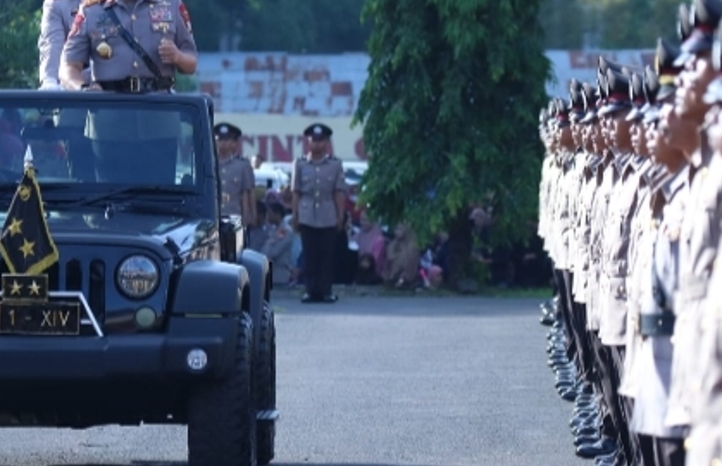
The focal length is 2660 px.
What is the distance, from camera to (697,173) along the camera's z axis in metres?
8.36

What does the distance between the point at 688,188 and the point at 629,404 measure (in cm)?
238

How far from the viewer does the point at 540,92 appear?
33257 millimetres

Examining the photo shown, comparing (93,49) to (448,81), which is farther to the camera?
(448,81)

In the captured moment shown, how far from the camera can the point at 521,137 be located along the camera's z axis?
33199 mm

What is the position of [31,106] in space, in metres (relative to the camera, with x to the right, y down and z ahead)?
(-1.66, -0.64, 13.45)

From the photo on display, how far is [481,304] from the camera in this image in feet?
99.1

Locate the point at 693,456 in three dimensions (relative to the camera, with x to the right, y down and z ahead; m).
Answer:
(0.88, 0.59, 7.02)

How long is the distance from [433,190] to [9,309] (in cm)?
2097

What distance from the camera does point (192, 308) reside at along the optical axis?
40.2ft

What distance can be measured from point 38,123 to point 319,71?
5045cm

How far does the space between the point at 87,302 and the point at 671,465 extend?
423cm

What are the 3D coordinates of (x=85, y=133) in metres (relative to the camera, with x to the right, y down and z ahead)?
(-1.39, -0.50, 13.41)

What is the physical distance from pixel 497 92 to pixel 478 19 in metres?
0.96

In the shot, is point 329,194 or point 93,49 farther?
point 329,194

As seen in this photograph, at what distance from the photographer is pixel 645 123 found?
10.3 m

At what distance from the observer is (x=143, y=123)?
13.5 meters

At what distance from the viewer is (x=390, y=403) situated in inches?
675

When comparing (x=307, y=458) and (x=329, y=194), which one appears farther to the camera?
(x=329, y=194)

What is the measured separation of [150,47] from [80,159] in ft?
3.61

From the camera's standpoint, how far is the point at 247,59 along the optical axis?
64951 millimetres
